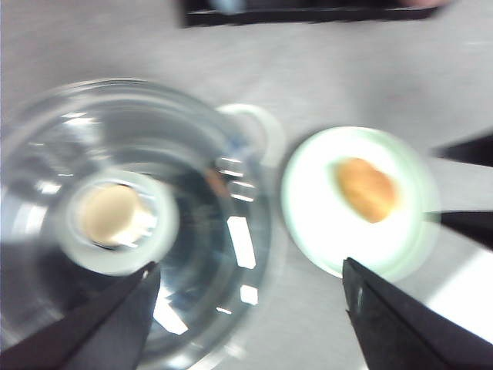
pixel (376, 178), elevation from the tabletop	4.4 cm
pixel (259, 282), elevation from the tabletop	13.3 cm
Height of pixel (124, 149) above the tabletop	6.1 cm
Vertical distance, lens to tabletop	42.6 cm
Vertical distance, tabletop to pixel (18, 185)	11.4 cm
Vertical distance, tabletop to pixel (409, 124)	0.0 cm
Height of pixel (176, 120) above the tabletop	12.9 cm
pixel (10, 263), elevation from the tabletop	9.7 cm
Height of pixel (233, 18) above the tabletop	1.5 cm
